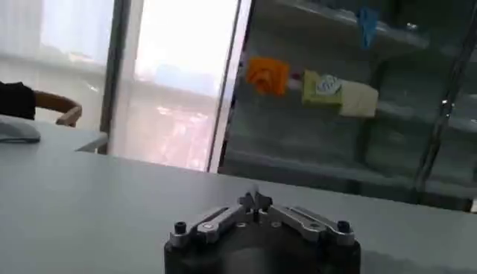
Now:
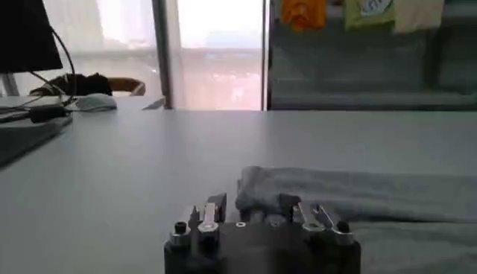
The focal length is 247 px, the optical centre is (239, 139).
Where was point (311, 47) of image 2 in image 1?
[266, 107]
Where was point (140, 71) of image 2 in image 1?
[78, 91]
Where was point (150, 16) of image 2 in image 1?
[106, 37]
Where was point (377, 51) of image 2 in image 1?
[321, 124]
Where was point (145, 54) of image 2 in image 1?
[89, 73]
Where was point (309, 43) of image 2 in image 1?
[264, 104]
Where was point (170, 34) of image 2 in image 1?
[124, 61]
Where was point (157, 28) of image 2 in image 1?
[112, 51]
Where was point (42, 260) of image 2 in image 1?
out of view
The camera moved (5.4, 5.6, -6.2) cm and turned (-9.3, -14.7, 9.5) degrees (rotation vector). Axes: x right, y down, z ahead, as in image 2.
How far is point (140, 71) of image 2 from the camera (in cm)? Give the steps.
Match in image 1: (78, 91)
Lens distortion: small
Corrected for the turn = (78, 91) rotated by (9.3, 14.7, -9.5) degrees = (145, 77)
Shift in y = 77 - 71 = 6 px, too small to triangulate
Depth by eye ~ 176.8 cm
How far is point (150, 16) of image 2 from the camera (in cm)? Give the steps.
Match in image 1: (106, 37)
Lens distortion: small
Corrected for the turn = (106, 37) rotated by (9.3, 14.7, -9.5) degrees = (156, 19)
Shift in x = 156 - 150 = 6 px, too small to triangulate
Depth by eye ~ 163.5 cm
